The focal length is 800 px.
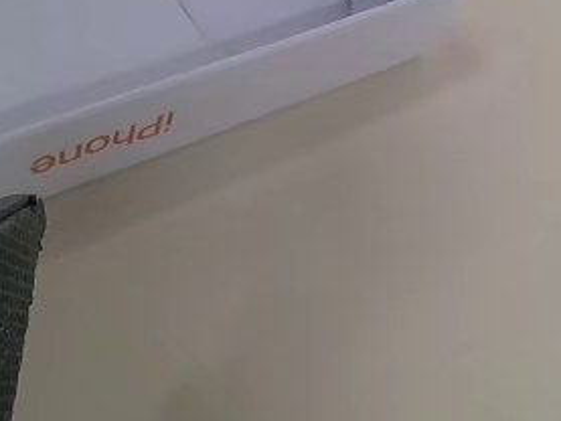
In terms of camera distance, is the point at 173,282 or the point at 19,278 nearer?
the point at 19,278

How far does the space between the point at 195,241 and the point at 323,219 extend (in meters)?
0.028

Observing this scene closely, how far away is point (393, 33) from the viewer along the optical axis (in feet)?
0.607

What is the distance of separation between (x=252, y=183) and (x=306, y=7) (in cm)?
5.8

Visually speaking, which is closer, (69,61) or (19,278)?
(19,278)

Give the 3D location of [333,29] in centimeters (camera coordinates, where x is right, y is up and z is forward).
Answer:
(1.1, 3.8, 16.8)

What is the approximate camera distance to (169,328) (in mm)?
147

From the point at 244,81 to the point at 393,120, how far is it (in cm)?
4.2

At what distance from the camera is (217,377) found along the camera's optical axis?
0.472ft

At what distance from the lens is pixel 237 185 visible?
16.9 centimetres

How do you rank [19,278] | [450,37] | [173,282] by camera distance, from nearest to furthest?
[19,278], [173,282], [450,37]

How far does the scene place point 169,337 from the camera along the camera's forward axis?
0.146 meters

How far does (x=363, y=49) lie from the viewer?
18.4cm

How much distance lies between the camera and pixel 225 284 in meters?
0.155

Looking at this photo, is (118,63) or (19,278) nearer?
(19,278)

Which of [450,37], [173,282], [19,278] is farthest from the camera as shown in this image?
[450,37]

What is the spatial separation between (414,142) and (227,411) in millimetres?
80

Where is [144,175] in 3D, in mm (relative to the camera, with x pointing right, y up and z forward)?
(-28, 7, 165)

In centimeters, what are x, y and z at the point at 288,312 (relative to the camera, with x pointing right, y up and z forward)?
(0.1, -2.0, 15.5)

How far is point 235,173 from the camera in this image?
171 millimetres

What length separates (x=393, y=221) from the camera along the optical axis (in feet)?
0.567

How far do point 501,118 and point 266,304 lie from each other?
0.269 feet
